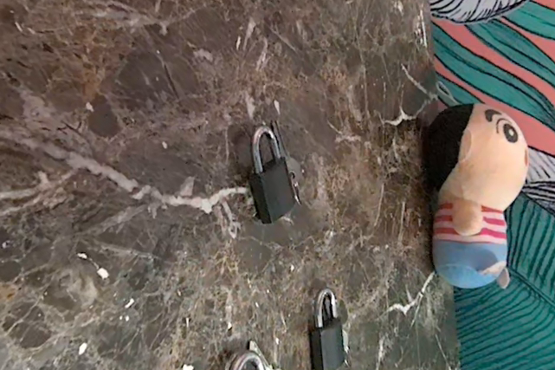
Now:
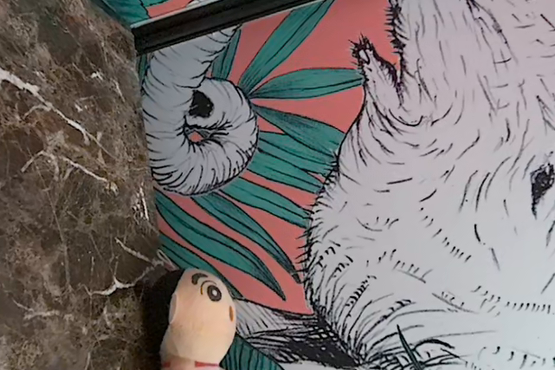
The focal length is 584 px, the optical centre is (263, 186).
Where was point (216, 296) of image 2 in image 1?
[513, 137]
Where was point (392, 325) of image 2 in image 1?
out of view
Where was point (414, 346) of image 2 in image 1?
out of view
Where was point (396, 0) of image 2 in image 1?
out of view
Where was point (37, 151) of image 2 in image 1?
out of view
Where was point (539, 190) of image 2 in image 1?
out of view
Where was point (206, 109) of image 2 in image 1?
out of view
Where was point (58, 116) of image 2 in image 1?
out of view
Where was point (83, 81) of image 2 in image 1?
out of view
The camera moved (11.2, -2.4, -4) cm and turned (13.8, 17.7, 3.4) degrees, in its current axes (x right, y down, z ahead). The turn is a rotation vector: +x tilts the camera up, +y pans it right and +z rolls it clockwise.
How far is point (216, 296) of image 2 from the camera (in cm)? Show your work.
In image 1: (513, 137)
Lens distortion: small, but non-square pixels can throw off triangulation
Depth ~ 64.8 cm
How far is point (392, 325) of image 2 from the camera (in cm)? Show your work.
In image 1: out of view, so can't triangulate
Depth ~ 73.2 cm
